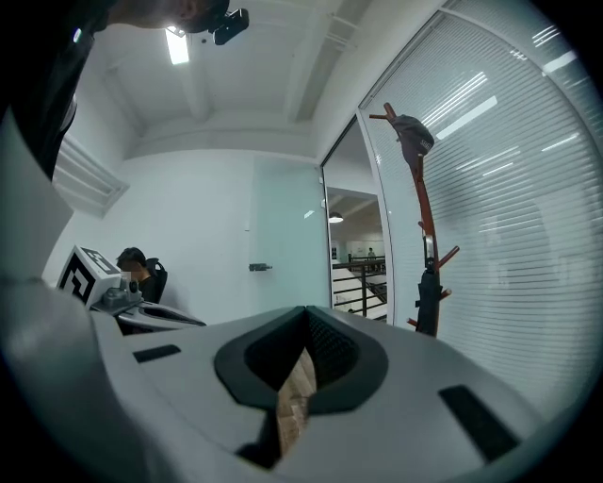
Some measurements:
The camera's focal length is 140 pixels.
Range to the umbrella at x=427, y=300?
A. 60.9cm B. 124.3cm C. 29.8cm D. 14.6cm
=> C.
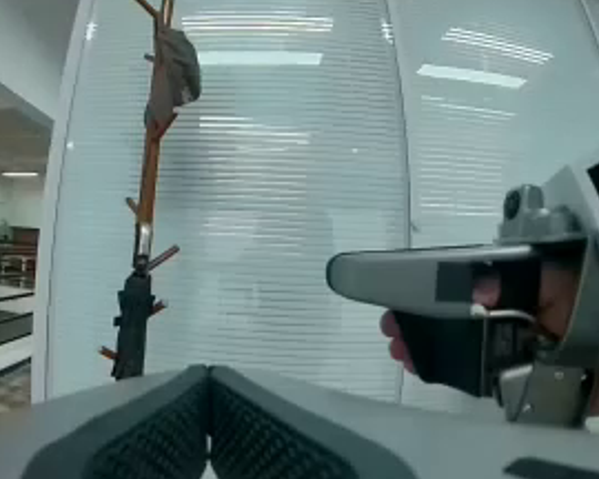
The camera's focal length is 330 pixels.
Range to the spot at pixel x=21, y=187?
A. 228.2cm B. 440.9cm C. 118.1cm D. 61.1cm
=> A.
